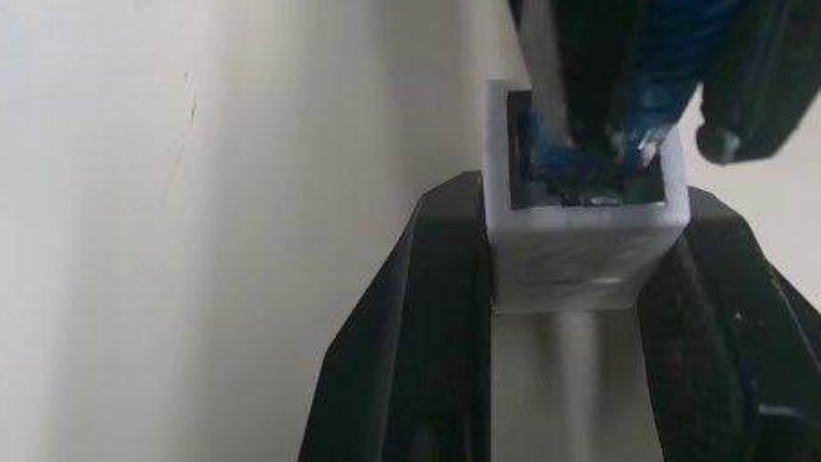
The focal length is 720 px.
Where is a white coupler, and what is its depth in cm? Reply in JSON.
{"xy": [583, 237], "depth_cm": 7.4}
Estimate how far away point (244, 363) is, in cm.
9.5
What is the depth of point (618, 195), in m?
0.073
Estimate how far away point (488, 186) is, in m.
0.074
